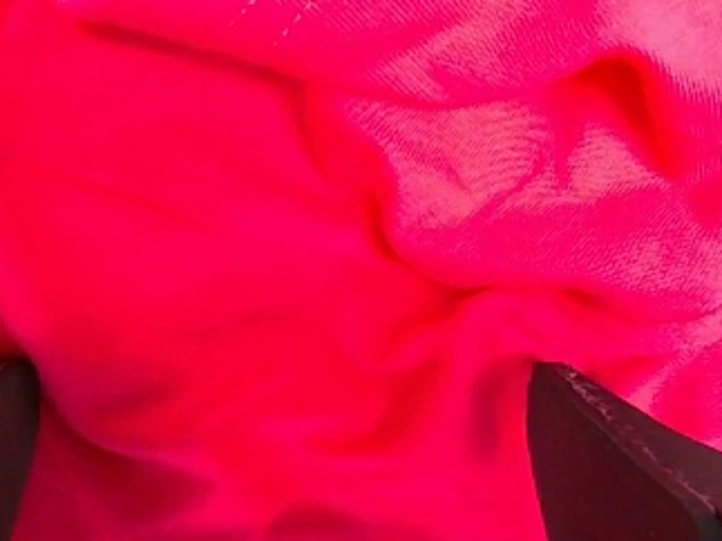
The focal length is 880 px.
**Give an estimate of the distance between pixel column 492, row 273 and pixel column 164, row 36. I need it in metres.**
0.058 m

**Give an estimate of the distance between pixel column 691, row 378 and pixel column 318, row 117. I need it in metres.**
0.073 m

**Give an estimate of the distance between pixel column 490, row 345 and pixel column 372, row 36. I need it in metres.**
0.049 m

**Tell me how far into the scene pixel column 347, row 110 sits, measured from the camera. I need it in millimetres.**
125 mm

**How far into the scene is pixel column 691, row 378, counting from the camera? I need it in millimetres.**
143 mm

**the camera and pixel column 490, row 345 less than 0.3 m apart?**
Yep

